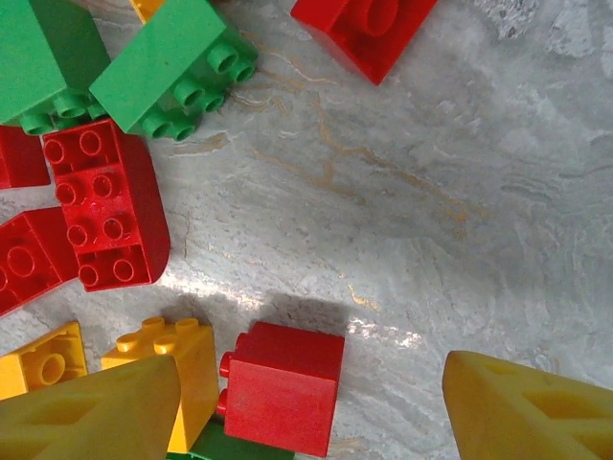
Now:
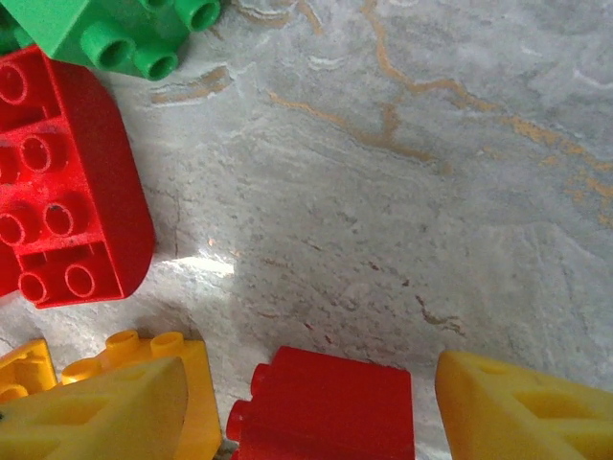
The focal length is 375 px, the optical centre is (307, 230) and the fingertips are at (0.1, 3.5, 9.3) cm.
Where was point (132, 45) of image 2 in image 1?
[172, 125]
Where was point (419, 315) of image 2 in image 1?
[349, 298]
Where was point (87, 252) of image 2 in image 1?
[124, 253]
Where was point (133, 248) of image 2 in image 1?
[158, 250]
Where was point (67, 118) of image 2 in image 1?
[122, 164]
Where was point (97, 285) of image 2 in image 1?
[135, 273]
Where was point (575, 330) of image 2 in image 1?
[446, 305]
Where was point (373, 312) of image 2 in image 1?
[319, 296]
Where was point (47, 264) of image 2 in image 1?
[97, 259]
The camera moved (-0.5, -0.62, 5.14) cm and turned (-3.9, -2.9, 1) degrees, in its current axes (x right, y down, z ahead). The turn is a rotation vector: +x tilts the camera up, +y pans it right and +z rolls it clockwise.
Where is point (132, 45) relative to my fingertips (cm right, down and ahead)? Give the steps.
In image 1: (172, 125)
Lens distortion: small
With the camera's turn undone = (172, 125) rotated by (3.9, 2.9, -1) degrees = (188, 101)
Parallax in x = 188 − 132 = 56 px
Pixels from centre = 188 − 307 = -119 px
Depth = (focal length × move right − pixels from centre × move ahead) ÷ parallax = (375 × (-0.5) − (-119) × 5.14) ÷ 56 = (-187.5 − (-611.66)) ÷ 56 = 424.16 ÷ 56 = 7.6 cm
Right of the camera = (x − centre x) × depth ÷ focal length = (132 − 307) × 7.6 ÷ 375 = -3.5 cm
Down from the camera = (y − centre y) × depth ÷ focal length = (45 − 230) × 7.6 ÷ 375 = -3.7 cm
From the fingertips = (right, down, depth) − fingertips = (-3.5, -3.7, 7.6) − (0.1, 3.5, 9.3) = (-3.6, -7.2, -1.7) cm
Would closing now pinch that exact spot? no
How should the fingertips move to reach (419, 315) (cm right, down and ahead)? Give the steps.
In image 1: (349, 298)
Lens distortion: small
With the camera's turn undone = (349, 298) rotated by (3.9, 2.9, -1) degrees = (369, 271)
Parallax in x = 369 − 419 = -50 px
Pixels from centre = 369 − 307 = 62 px
Depth = (focal length × move right − pixels from centre × move ahead) ÷ parallax = (375 × (-0.5) − 62 × 5.14) ÷ (-50) = (-187.5 − 318.68) ÷ (-50) = -506.18 ÷ (-50) = 10.1 cm
Right of the camera = (x − centre x) × depth ÷ focal length = (419 − 307) × 10.1 ÷ 375 = 3.0 cm
Down from the camera = (y − centre y) × depth ÷ focal length = (315 − 230) × 10.1 ÷ 375 = 2.3 cm
From the fingertips = (right, down, depth) − fingertips = (3.0, 2.3, 10.1) − (0.1, 3.5, 9.3) = (2.9, -1.2, 0.8) cm
Would closing now pinch that exact spot? maybe
